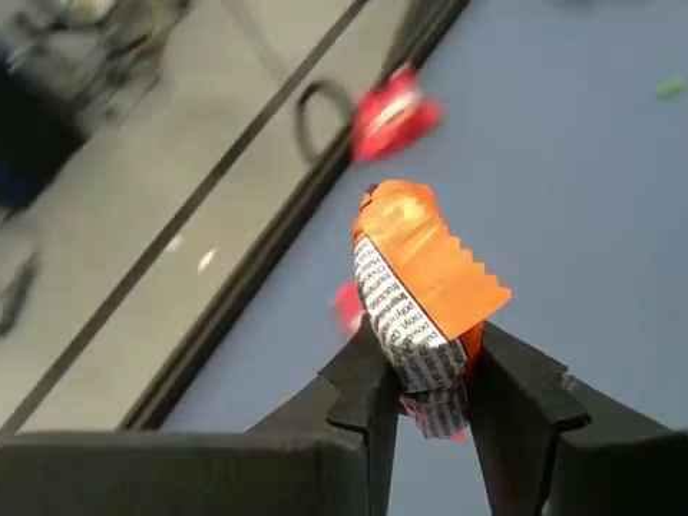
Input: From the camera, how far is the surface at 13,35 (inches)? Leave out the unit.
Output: 91.6
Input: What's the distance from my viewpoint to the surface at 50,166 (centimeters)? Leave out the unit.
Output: 213.8
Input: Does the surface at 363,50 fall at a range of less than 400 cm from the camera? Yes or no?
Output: Yes.
